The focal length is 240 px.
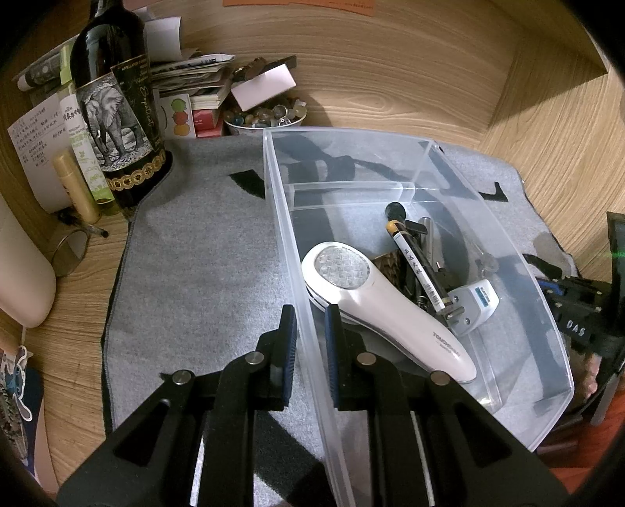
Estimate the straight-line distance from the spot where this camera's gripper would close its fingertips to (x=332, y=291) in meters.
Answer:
0.019

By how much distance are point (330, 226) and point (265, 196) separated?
0.234 ft

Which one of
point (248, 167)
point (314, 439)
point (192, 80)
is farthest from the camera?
point (248, 167)

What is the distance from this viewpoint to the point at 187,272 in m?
0.174

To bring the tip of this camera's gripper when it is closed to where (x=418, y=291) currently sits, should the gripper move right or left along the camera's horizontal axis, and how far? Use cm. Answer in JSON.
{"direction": "right", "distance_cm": 7.5}

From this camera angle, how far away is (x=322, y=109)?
335 mm

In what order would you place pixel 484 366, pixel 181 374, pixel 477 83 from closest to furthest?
pixel 181 374 < pixel 484 366 < pixel 477 83

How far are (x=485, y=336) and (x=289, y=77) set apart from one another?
34.4 centimetres

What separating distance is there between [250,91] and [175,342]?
0.270 m

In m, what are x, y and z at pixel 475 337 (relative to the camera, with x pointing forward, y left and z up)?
(0.163, -0.142, -0.073)

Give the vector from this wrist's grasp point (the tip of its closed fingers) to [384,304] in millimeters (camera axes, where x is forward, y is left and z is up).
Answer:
(9, -44, 3)

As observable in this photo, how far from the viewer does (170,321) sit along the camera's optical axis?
14.9cm

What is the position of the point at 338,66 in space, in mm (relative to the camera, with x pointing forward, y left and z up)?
(276, -38, 280)

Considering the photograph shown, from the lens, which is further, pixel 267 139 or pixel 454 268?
pixel 454 268

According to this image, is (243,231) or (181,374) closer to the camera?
(181,374)

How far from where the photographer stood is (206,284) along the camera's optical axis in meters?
0.170

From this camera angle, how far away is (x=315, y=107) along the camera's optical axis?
33.1 cm

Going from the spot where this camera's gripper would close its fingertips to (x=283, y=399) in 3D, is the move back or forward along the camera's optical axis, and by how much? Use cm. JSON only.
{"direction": "back", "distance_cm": 6.6}

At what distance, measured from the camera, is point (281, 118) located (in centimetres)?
25.1

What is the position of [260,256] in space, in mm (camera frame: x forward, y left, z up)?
(190, 42, -3)

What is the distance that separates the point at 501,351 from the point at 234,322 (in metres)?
0.224

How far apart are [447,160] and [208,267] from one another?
23.0 cm

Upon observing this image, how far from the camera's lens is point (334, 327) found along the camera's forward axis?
0.100m

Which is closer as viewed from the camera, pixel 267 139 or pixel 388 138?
pixel 267 139

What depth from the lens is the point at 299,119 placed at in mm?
271

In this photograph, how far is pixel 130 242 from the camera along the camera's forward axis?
172 millimetres

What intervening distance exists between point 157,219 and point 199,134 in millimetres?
113
